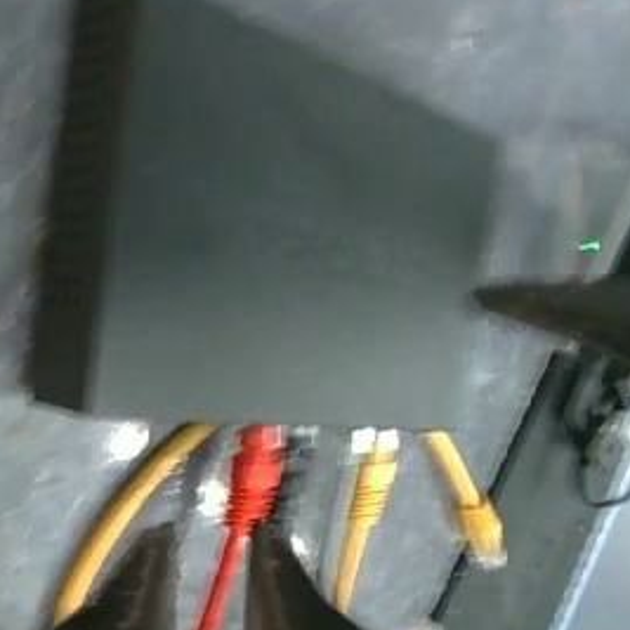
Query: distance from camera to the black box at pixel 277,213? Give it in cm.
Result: 24.1 centimeters
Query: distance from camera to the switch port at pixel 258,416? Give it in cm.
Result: 25.0 centimeters
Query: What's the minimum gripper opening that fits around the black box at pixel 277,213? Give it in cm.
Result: 9.8 centimeters
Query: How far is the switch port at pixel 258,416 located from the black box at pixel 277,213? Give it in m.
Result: 0.054 meters
